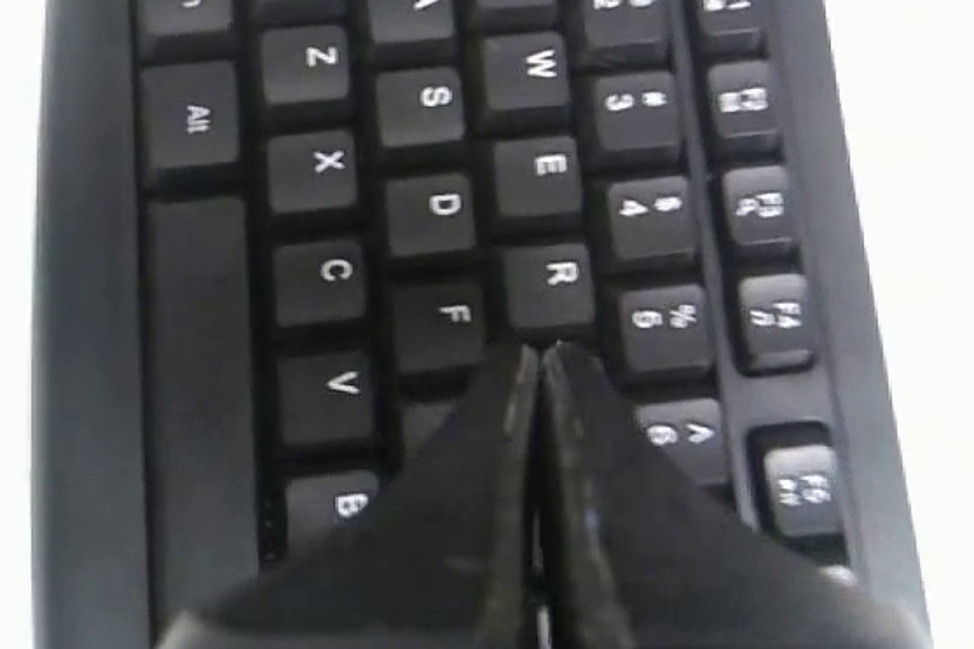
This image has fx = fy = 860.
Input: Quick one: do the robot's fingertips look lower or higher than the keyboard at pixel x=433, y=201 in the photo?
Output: lower
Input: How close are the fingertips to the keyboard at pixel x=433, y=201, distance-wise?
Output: 48 mm
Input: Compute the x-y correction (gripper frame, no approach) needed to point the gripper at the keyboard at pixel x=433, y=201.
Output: 17 mm left, 24 mm up
